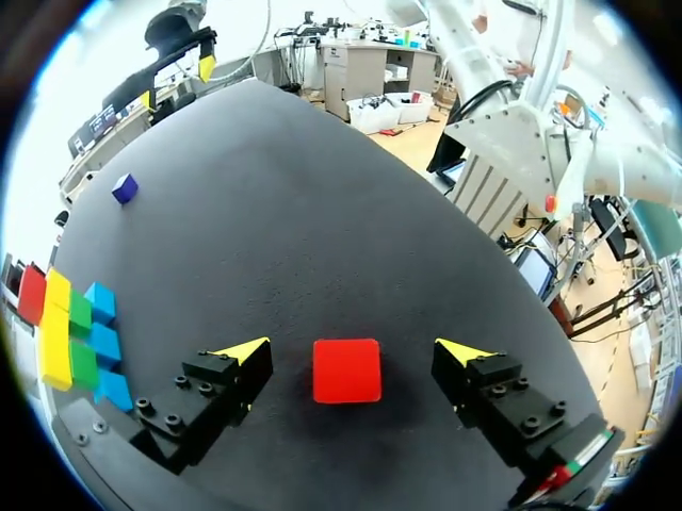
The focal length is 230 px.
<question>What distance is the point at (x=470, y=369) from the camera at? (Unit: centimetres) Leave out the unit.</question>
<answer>6.8</answer>
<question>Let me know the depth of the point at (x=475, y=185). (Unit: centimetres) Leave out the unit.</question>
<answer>42.9</answer>
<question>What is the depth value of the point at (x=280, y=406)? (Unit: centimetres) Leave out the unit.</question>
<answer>10.6</answer>
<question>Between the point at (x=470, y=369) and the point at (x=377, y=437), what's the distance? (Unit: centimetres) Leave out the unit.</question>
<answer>7.3</answer>
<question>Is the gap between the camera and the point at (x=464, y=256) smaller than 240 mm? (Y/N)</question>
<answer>Y</answer>
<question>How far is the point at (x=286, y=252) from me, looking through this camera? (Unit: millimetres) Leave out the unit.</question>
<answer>158</answer>
